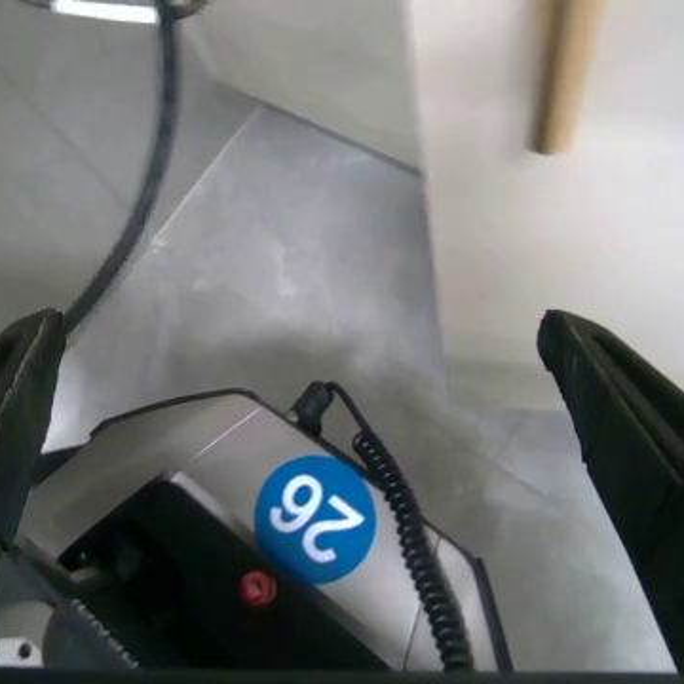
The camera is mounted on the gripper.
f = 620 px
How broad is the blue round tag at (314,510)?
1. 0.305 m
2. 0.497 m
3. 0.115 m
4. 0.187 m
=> 3
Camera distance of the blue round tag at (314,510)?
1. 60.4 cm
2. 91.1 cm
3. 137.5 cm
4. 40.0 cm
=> 1
